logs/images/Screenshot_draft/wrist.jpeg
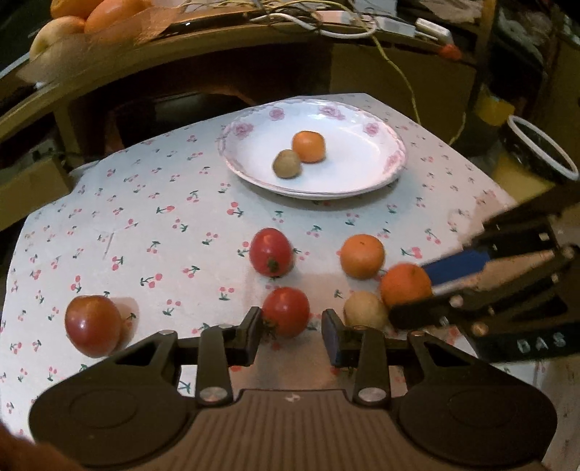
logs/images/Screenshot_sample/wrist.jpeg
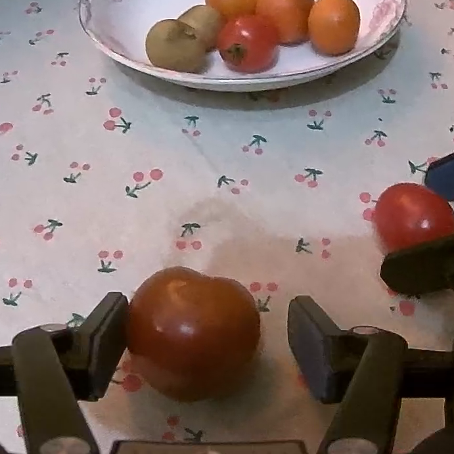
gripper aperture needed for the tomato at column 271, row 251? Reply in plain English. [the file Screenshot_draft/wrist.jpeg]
The tomato at column 271, row 251 measures 2.6 centimetres across.
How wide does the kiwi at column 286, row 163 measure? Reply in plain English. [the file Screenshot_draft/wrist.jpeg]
Edge to edge, the kiwi at column 286, row 163 spans 2.3 centimetres.
